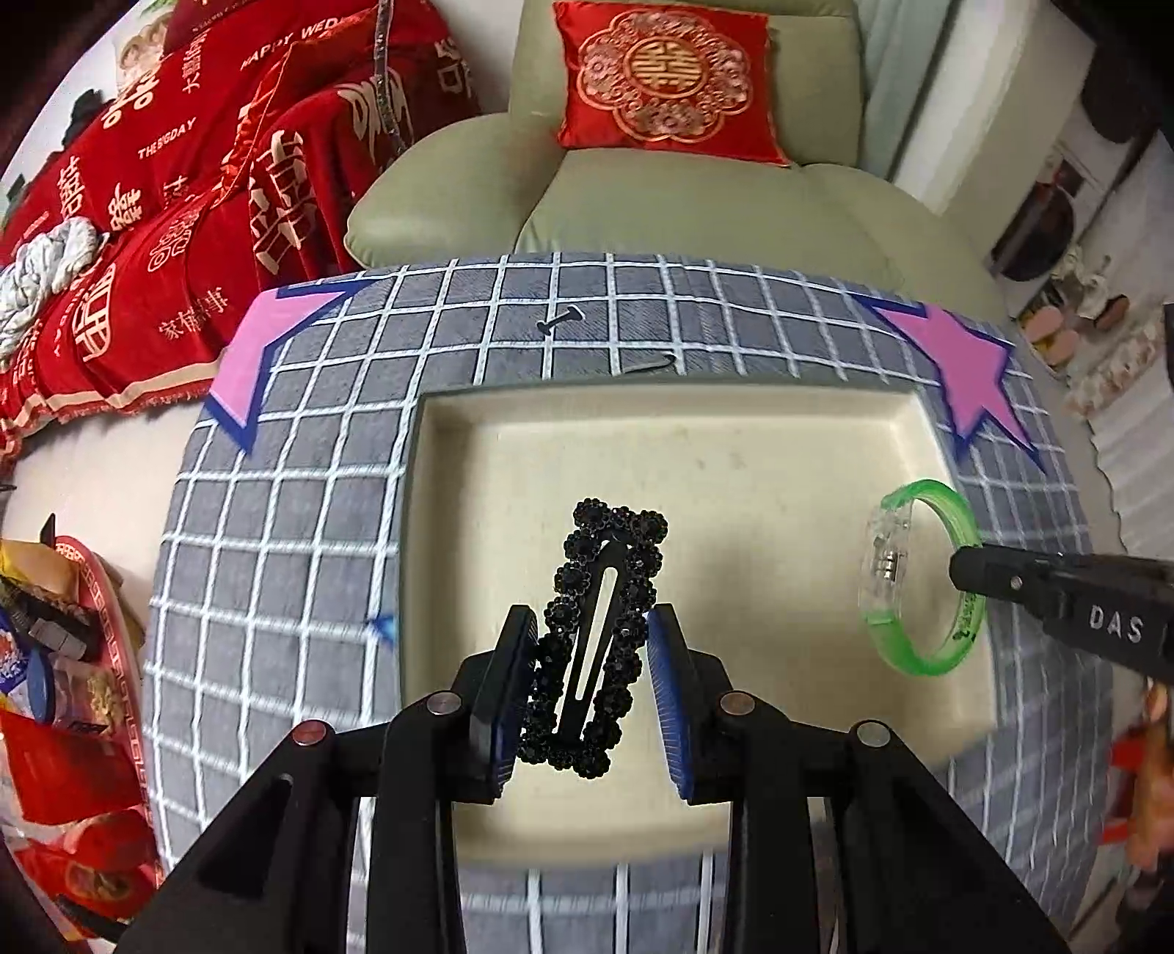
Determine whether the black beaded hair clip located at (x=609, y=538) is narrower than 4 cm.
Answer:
yes
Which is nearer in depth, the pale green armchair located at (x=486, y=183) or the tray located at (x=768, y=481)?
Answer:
tray
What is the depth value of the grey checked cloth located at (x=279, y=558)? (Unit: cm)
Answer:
20.4
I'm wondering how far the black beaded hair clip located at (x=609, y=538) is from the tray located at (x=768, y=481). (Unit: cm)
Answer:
13.4
